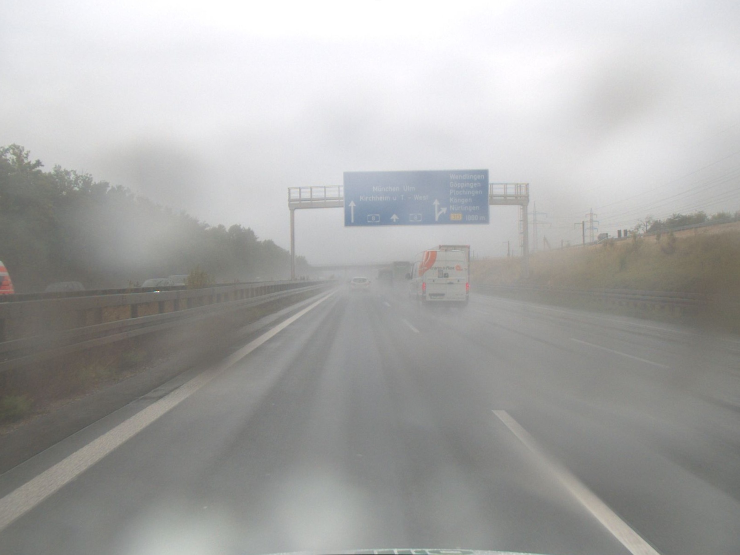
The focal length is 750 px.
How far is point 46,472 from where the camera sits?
18.8ft

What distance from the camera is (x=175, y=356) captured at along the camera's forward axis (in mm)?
14111

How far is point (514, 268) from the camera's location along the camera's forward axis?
66.5 meters

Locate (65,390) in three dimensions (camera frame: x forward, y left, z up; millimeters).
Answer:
(9612, 3906, -1383)

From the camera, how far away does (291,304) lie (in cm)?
6649

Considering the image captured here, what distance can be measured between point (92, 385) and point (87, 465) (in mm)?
4182

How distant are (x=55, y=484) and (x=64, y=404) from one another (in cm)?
392

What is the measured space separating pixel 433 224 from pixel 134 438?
60.5m

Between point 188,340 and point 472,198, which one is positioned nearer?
point 188,340

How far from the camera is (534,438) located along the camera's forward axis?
704 cm

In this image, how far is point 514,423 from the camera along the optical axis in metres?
7.72

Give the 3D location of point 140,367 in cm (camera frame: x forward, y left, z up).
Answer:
(1244, 382, -142)

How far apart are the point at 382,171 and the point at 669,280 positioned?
33.7 meters

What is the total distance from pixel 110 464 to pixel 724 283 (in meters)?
31.2

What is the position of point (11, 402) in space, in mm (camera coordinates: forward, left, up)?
(8116, 3881, -1286)

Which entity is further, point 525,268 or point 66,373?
point 525,268

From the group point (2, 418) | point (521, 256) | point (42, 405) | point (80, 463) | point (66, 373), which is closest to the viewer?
point (80, 463)

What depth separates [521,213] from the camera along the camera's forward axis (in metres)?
66.2

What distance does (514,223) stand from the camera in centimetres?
6635

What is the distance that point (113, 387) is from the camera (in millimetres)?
10615

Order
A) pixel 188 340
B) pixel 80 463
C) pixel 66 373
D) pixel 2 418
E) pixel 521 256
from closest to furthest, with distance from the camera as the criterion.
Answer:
pixel 80 463 → pixel 2 418 → pixel 66 373 → pixel 188 340 → pixel 521 256

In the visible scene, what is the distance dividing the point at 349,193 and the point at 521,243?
15.9 metres

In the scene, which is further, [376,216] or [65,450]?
[376,216]
